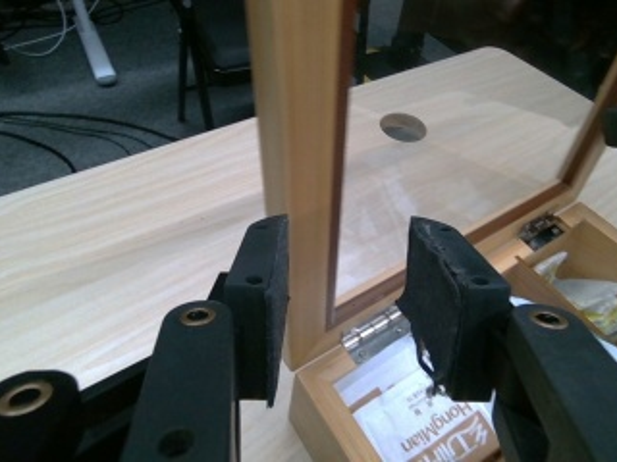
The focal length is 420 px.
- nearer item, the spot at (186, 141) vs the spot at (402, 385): The spot at (402, 385).
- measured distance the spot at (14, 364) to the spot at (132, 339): 6.9 cm.
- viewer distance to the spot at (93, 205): 34.4 cm.
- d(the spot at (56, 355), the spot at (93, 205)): 12.9 cm.
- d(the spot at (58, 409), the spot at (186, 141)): 37.5 cm.
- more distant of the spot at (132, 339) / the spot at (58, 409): The spot at (132, 339).
